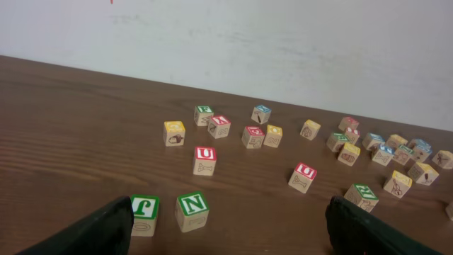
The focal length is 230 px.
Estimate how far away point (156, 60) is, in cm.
56.7
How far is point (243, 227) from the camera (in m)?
0.285
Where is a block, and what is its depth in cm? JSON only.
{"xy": [192, 207], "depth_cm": 25.5}
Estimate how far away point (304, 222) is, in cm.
31.0
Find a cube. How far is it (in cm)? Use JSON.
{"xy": [359, 195], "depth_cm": 33.8}
